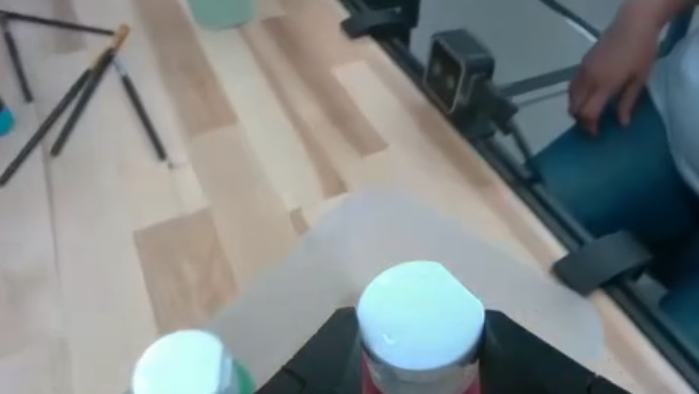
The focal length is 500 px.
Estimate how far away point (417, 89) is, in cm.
39.6
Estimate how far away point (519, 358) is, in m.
0.084
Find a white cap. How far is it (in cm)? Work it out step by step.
Position in the image: (185, 385)
Edge pixels: (133, 376), (232, 372)
Size in pixels = sqrt((232 - 133)^2 + (376 - 372)^2) = 99 px
True size: about 2.7 cm
Distance from the camera = focal length * true size / size in pixels = 500 * 2.7 / 99 = 13.6 cm
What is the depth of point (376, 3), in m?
0.727
